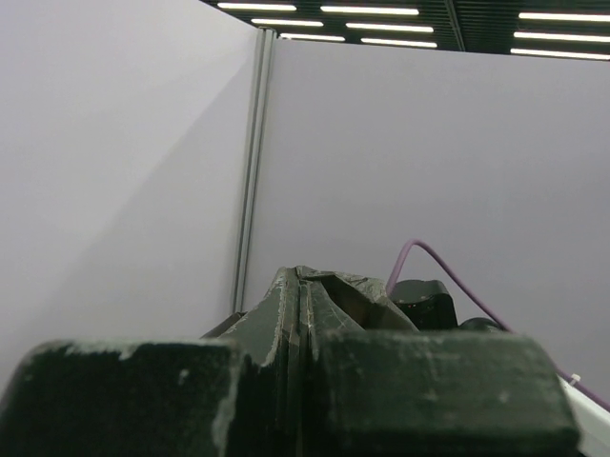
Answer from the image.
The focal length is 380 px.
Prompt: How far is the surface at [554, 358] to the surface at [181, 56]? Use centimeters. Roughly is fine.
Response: 90 centimeters

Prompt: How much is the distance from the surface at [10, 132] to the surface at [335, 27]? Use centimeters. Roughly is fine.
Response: 406 centimeters

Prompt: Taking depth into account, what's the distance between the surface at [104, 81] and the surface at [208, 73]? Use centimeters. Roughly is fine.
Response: 22 centimeters

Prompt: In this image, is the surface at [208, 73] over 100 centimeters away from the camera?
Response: no

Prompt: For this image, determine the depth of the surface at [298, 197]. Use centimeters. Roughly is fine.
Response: 87 centimeters

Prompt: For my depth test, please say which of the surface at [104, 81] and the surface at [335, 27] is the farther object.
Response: the surface at [335, 27]

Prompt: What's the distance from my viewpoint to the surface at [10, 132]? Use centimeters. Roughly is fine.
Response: 46 centimeters

